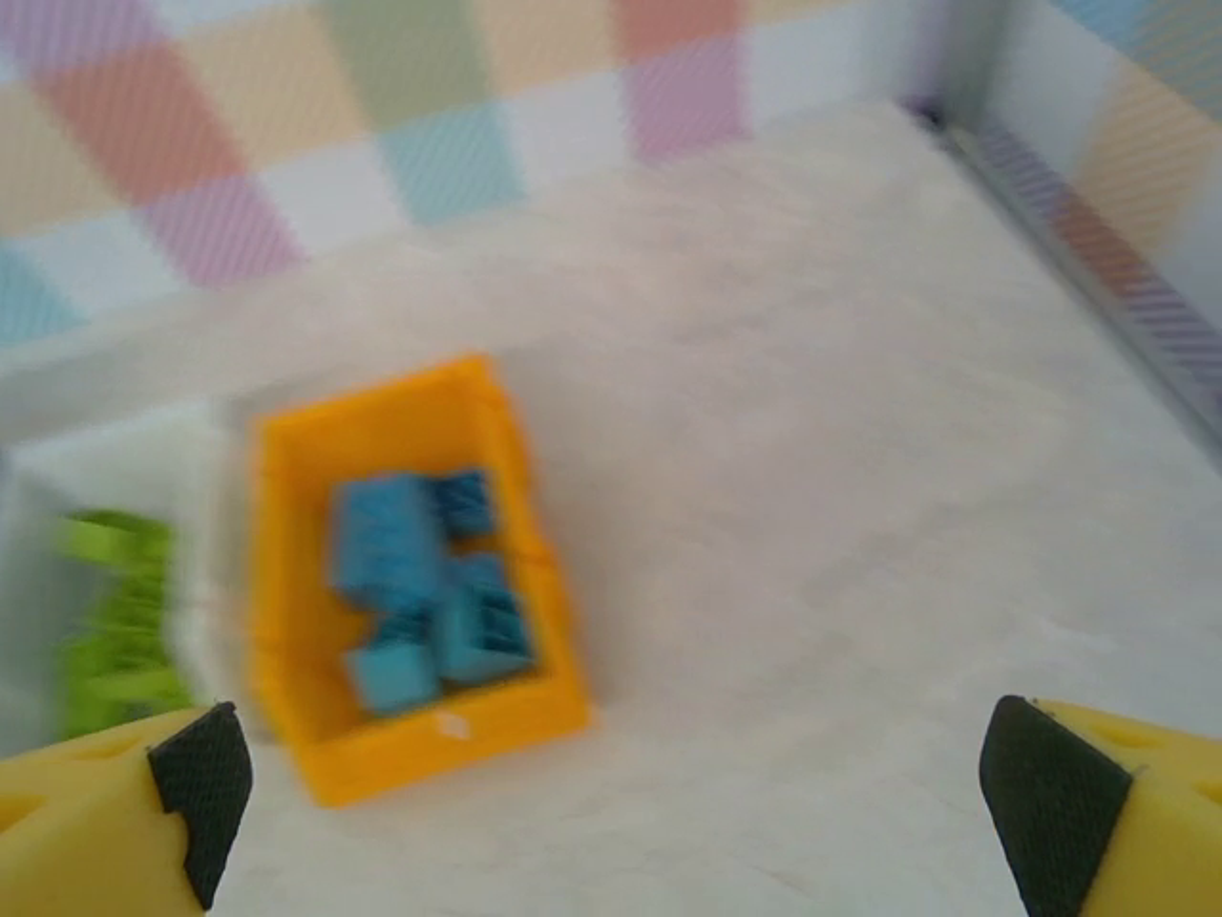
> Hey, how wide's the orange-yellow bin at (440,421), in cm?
About 12.3cm
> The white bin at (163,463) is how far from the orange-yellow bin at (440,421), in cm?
About 15.7cm
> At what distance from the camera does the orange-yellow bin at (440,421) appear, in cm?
About 38.5cm
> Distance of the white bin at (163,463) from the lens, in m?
About 0.402m
